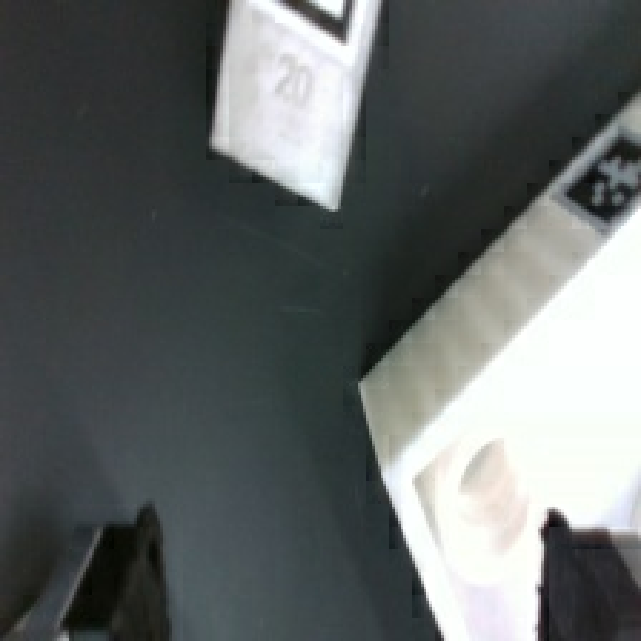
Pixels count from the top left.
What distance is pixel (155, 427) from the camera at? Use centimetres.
14.7 cm.
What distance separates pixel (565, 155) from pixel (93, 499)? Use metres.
0.167 m.
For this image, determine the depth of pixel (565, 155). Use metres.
0.148 m.
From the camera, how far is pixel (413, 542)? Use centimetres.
13.2 cm.
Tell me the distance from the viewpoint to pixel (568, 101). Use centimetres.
14.5 cm.
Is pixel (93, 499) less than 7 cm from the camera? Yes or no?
No.
